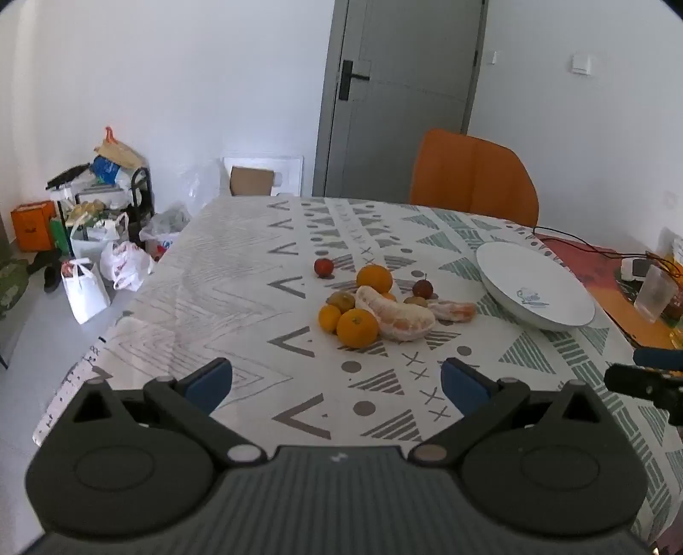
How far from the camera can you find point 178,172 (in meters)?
1.58

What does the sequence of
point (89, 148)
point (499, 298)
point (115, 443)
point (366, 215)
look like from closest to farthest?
point (115, 443) < point (499, 298) < point (366, 215) < point (89, 148)

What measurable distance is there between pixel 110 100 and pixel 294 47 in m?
1.09

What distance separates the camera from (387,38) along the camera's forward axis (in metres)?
1.30

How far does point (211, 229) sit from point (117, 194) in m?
1.43

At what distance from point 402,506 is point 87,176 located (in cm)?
202.9

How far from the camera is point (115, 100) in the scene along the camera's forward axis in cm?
124.4

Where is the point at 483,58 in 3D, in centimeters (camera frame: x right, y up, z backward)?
(83.5, 130.4, -133.9)

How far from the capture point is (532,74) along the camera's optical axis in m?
1.01

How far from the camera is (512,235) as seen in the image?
0.60 meters

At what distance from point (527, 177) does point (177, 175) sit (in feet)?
5.66

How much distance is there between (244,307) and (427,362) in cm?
19.3

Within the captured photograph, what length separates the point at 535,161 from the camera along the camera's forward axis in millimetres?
1122

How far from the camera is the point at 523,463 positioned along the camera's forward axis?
50mm

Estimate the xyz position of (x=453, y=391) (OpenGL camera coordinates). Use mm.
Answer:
(47, -44, -121)

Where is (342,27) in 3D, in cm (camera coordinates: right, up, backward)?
(1.7, 132.8, -123.8)

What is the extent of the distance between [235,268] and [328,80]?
1.48m

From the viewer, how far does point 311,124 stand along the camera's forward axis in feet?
5.09

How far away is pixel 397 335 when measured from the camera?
0.30 m

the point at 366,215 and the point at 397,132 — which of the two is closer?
the point at 366,215

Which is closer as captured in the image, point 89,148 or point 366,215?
point 366,215

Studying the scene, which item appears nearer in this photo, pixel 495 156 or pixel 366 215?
pixel 366 215

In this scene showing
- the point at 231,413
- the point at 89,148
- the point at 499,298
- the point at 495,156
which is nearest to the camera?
the point at 231,413
